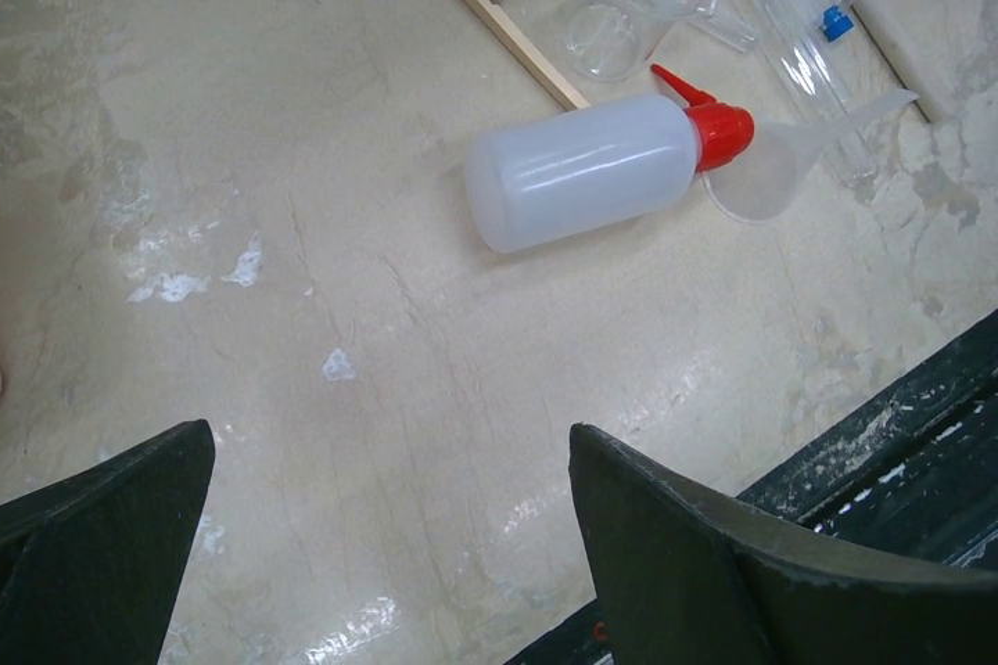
If this photo were mirrored horizontally, which would appear on the right, the plastic funnel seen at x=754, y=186 or the bottle seen at x=575, y=172?
Answer: the bottle
Scanning sideways across the image, starting from which edge, left or right, would the plastic funnel turn up sooner?
Answer: right
